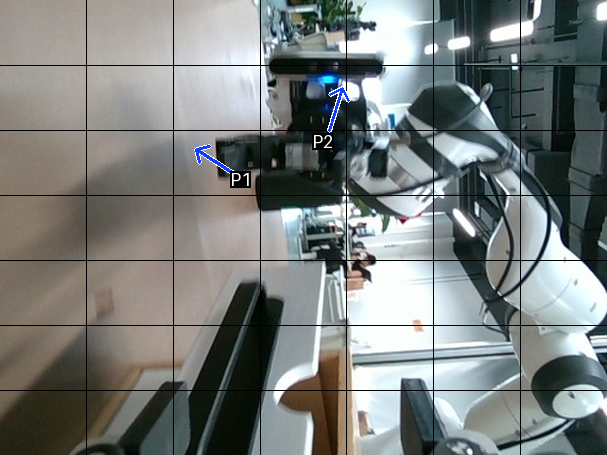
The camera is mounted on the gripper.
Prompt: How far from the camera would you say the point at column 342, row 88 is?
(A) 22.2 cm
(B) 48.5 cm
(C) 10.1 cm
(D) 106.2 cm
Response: B

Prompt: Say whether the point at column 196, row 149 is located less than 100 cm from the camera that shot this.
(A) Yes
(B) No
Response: A

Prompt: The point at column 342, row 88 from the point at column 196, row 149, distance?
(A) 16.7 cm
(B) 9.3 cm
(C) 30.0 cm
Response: C

